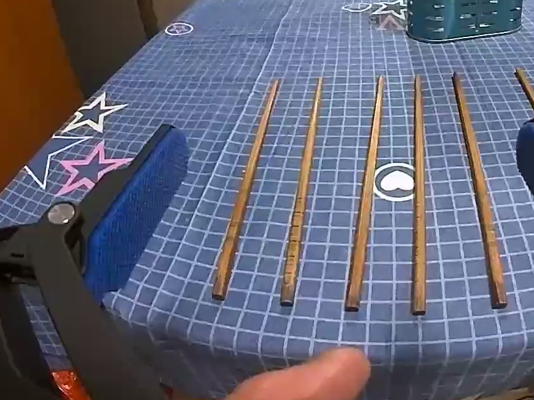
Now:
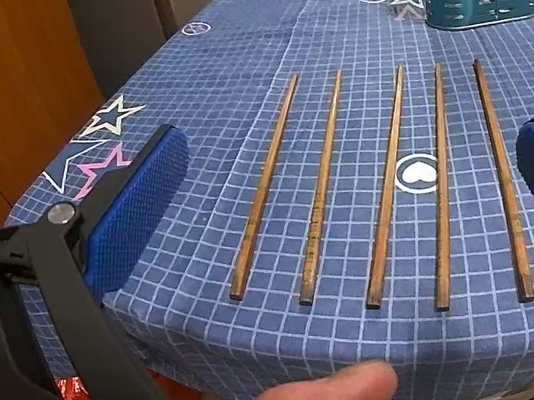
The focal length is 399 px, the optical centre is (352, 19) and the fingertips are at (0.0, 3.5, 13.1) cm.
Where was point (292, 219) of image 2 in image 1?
[272, 222]
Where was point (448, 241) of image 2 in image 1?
[424, 248]
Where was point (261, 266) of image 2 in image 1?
[243, 267]
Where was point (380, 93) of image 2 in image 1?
[360, 102]
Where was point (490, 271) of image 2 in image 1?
[465, 278]
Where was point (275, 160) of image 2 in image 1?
[256, 164]
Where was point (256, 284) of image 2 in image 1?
[237, 285]
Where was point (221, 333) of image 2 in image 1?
[203, 331]
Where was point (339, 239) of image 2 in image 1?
[319, 243]
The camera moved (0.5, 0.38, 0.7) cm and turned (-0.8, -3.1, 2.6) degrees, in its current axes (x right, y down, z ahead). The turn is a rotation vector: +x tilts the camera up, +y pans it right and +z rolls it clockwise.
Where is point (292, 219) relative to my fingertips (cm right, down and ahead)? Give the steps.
Match in image 1: (272, 222)
Lens distortion: too large to triangulate
Depth ≈ 22.0 cm
Right of the camera ≈ -3.7 cm
Down from the camera ≈ 12.3 cm
From the fingertips = (right, down, depth) − fingertips = (-3.7, 12.3, 22.0) − (0.0, 3.5, 13.1) = (-3.7, 8.8, 8.9) cm
Would closing now pinch that exact spot? no
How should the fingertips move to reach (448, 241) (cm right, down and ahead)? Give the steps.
Match in image 1: (424, 248)
Lens distortion: too large to triangulate
Depth ≈ 18.7 cm
Right of the camera ≈ 5.2 cm
Down from the camera ≈ 12.1 cm
From the fingertips = (right, down, depth) − fingertips = (5.2, 12.1, 18.7) − (0.0, 3.5, 13.1) = (5.2, 8.6, 5.6) cm
Would closing now pinch that exact spot? no
